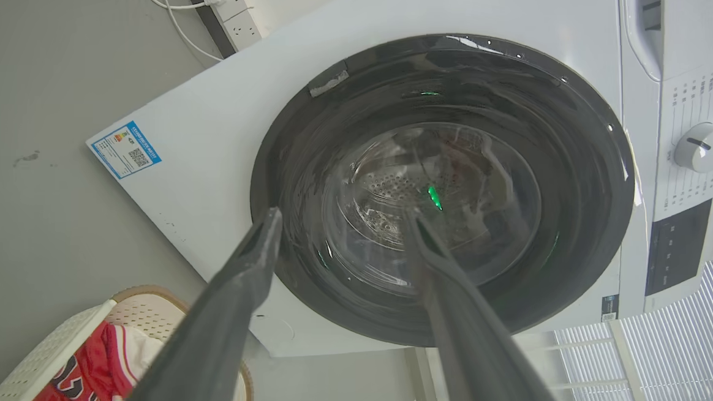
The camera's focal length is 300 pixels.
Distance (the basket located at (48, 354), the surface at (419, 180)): 49 centimeters
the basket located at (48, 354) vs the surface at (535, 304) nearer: the basket located at (48, 354)
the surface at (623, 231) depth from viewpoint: 39 centimeters
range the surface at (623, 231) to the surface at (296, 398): 78 centimeters
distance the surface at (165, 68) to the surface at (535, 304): 90 centimeters
